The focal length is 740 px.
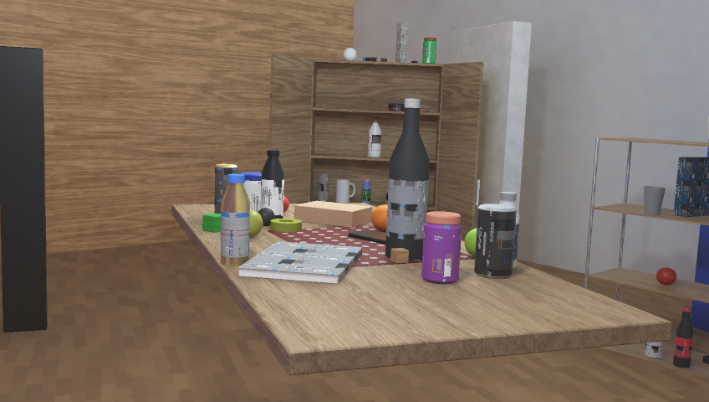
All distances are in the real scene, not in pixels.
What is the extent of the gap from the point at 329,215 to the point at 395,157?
1.354 feet

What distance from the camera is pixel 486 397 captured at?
8.097 ft

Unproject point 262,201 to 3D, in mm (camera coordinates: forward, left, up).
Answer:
(1769, 219, -1)

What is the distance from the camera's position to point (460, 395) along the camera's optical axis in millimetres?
2474

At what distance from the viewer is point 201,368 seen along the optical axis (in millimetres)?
2627

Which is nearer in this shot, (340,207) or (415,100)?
(415,100)

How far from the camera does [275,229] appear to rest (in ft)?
5.42

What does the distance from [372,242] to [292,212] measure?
441 millimetres

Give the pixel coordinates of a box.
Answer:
[334, 213]

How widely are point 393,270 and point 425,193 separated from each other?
0.17 m

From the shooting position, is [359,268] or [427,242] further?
[359,268]

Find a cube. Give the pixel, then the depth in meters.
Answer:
(211, 223), 1.608 meters

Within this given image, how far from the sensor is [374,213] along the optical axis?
1683 millimetres

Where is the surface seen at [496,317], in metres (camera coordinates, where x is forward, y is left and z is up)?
(1.035, -0.198, -0.163)

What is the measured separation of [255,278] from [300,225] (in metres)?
0.47

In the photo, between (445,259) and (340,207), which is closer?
(445,259)

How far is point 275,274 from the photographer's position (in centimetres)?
120.5

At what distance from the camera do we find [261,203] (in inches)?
69.95

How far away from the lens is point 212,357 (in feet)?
9.02

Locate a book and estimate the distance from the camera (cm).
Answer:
[302, 262], 127.0 cm
